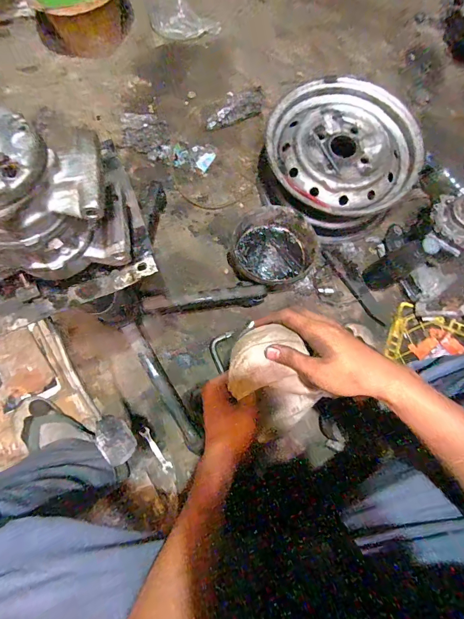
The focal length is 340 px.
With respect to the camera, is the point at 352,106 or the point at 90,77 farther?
the point at 90,77

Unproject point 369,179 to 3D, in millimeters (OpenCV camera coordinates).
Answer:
(304, -287, 749)

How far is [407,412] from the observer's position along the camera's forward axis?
34.8 centimetres

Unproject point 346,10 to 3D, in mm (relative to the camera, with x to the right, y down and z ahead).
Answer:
(342, -897, 1014)

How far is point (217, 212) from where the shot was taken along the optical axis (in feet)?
2.865

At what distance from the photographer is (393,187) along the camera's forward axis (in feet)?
2.544

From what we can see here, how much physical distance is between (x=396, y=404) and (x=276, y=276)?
51.0cm

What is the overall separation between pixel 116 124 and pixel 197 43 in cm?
32.6

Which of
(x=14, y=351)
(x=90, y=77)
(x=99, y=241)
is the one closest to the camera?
(x=99, y=241)

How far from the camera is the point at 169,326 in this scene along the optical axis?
2.550 feet

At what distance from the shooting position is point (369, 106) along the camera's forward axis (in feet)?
2.567

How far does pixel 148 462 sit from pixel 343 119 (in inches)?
34.34

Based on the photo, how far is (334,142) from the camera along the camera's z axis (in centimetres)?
76.6

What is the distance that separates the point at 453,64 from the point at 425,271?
605mm

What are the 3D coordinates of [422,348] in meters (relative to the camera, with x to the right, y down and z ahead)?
(0.448, 0.093, 0.797)

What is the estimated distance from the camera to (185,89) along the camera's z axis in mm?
923

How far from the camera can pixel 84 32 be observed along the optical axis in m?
0.858

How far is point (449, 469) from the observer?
33.2 cm

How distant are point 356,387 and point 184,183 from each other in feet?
2.319

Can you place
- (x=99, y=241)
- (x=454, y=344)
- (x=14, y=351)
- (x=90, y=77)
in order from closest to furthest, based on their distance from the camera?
1. (x=99, y=241)
2. (x=14, y=351)
3. (x=454, y=344)
4. (x=90, y=77)

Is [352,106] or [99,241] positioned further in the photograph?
[352,106]

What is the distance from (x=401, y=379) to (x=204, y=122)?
32.96 inches

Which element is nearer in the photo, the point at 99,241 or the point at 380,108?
the point at 99,241
